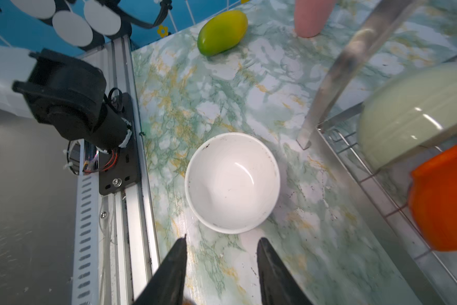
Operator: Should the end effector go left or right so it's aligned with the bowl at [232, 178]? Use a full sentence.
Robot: Compared with the jaws, the bowl at [232, 178] is off to the right.
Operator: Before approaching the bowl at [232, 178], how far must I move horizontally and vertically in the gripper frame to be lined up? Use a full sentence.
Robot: Aligning the claw with the bowl at [232, 178] in the gripper's frame takes 2.2 centimeters right and 6.4 centimeters down.
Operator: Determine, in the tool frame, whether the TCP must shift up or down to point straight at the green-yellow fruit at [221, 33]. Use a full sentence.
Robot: To aim directly at the green-yellow fruit at [221, 33], the end effector must shift, in its own frame, up.
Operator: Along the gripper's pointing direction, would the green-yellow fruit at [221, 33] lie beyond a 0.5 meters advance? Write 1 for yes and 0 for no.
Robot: 0
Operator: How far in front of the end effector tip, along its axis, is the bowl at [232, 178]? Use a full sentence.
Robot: Ignoring sideways offset, the bowl at [232, 178] is ahead of the fingertips along the gripper's pointing direction by 15.0 centimeters.
